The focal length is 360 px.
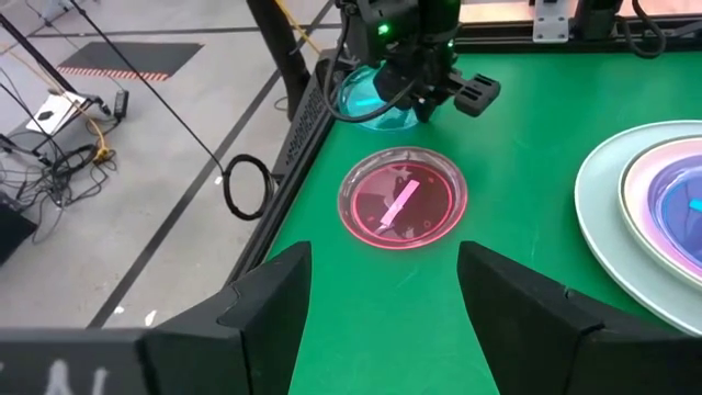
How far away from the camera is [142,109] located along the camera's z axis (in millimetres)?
2529

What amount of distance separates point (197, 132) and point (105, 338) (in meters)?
2.405

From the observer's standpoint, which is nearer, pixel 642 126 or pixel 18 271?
pixel 642 126

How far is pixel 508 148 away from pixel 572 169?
0.078 meters

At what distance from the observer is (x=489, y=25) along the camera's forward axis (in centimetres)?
62.8

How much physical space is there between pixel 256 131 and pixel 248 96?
1.279ft

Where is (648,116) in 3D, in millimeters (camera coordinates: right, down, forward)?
(377, -108, 448)

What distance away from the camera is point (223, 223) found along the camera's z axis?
5.547ft

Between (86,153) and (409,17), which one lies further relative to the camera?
(86,153)

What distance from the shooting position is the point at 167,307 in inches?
57.94

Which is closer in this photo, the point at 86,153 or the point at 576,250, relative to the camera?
the point at 576,250

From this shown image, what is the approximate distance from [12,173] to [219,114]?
1.384m

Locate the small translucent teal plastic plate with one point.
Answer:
(368, 97)

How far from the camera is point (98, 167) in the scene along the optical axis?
7.252 feet

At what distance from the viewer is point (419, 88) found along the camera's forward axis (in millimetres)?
427

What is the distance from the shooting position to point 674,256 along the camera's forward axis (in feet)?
0.982

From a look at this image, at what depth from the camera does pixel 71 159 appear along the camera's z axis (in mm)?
2279

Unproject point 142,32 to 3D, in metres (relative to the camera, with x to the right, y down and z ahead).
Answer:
(-2.055, -1.639, 3.409)
